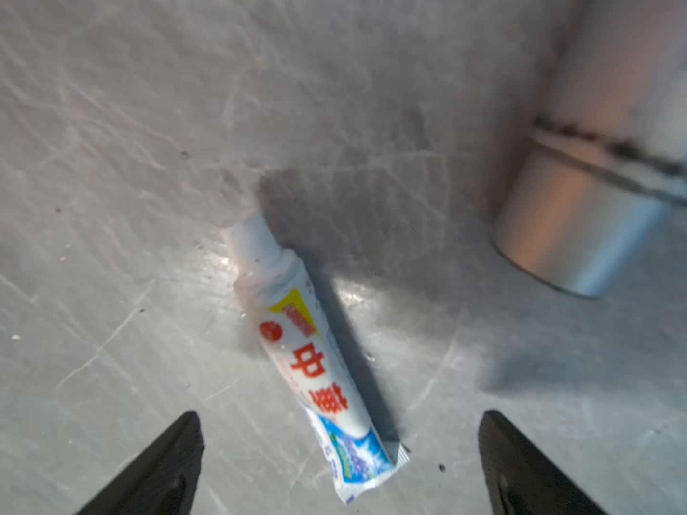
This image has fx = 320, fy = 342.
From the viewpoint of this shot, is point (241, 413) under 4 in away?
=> No.
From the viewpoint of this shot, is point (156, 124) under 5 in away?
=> Yes.
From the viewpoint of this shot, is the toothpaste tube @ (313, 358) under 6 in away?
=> Yes.
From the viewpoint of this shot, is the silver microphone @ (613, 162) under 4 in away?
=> Yes.
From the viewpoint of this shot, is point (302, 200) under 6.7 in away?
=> Yes.
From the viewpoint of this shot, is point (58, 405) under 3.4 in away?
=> No.
